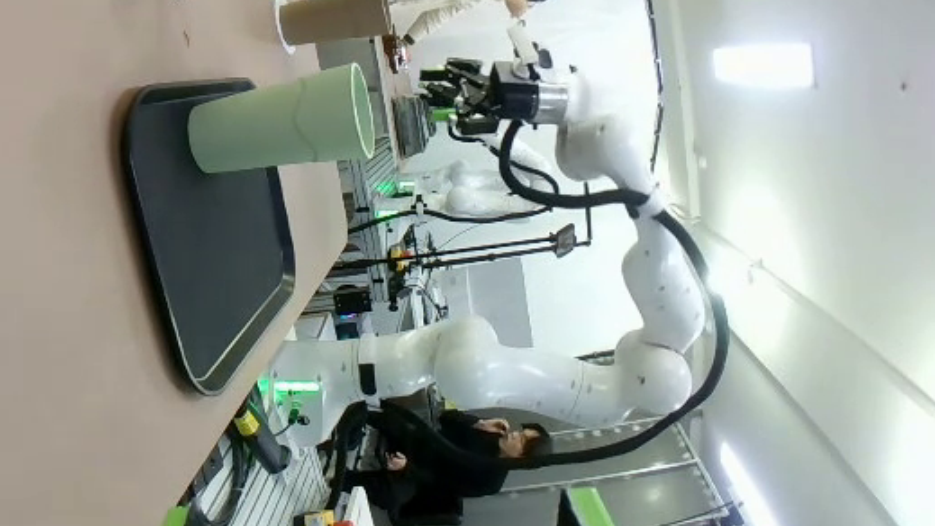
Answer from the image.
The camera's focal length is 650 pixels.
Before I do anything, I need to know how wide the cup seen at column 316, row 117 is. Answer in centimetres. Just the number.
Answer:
6.9
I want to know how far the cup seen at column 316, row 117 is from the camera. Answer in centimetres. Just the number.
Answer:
53.5
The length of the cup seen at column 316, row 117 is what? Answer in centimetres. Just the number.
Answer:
16.9
